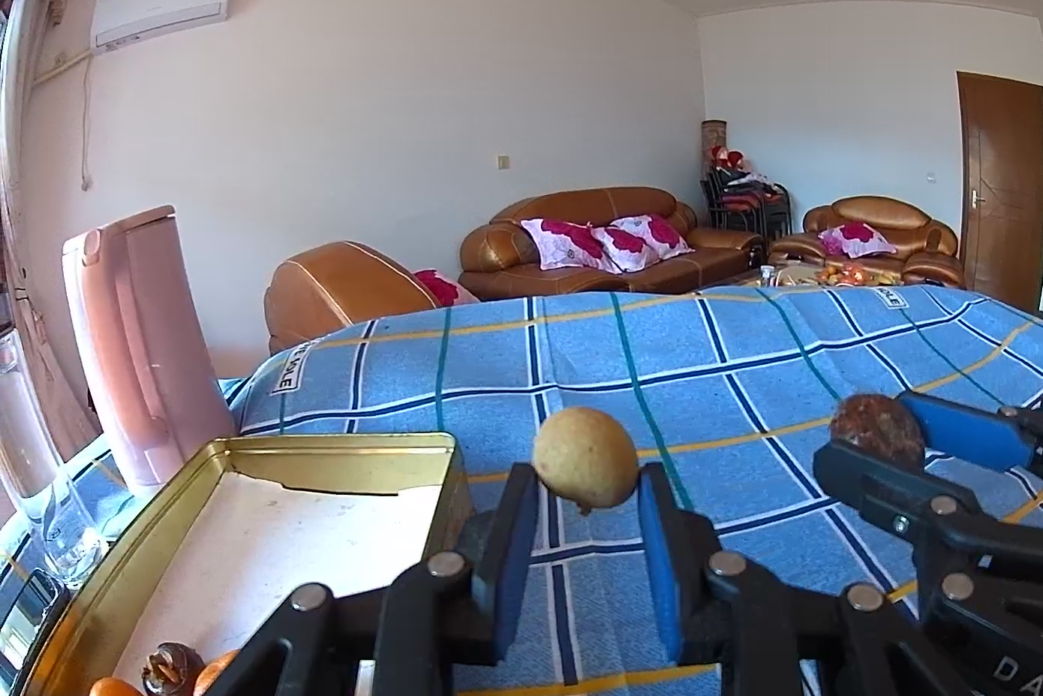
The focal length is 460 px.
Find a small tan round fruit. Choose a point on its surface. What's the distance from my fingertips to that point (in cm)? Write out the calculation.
Where the fingertips would meet: at (586, 480), depth ~ 13.1 cm
Small tan round fruit: at (585, 459), depth ~ 11.1 cm
Ahead = object depth - fingertip depth = 11.1 - 13.1 = -2.0 cm
Right of the fingertips ~ 0.0 cm
Down from the fingertips ~ -1.1 cm
Straight-line distance = sqrt(ahead**2 + right**2 + down**2) = sqrt((-2.0)**2 + 0.0**2 + (-1.1)**2) = 2.3 cm
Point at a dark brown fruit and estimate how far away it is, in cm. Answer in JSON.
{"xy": [873, 422], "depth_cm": 12.2}
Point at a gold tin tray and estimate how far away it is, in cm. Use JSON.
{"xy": [344, 456], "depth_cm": 24.5}
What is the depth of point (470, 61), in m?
2.364
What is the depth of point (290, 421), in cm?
33.5
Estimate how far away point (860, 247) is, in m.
2.823
